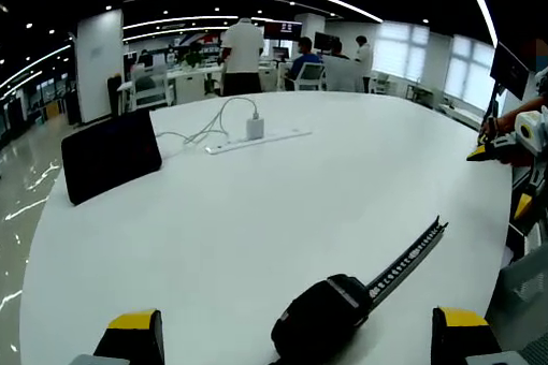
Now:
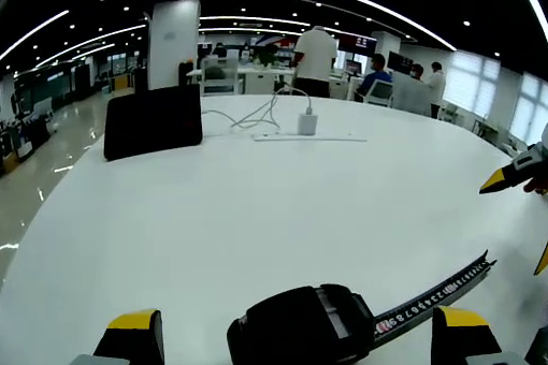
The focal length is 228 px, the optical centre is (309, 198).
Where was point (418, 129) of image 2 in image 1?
[357, 109]
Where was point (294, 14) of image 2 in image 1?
[217, 8]
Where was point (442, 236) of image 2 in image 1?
[397, 211]
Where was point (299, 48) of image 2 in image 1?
[226, 44]
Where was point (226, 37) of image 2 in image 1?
[149, 42]
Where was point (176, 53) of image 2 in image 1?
[104, 69]
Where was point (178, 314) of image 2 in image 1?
[213, 332]
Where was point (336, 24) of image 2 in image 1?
[259, 12]
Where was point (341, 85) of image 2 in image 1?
[270, 73]
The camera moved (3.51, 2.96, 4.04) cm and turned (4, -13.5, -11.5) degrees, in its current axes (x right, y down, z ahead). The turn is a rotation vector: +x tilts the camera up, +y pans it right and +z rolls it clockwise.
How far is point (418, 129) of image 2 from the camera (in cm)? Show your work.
Same point in image 1: (357, 109)
Lens distortion: too large to triangulate
Depth by eye ≈ 84.1 cm
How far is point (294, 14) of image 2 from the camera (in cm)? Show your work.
Same point in image 1: (217, 8)
Lens distortion: too large to triangulate
Depth by eye ≈ 453.6 cm
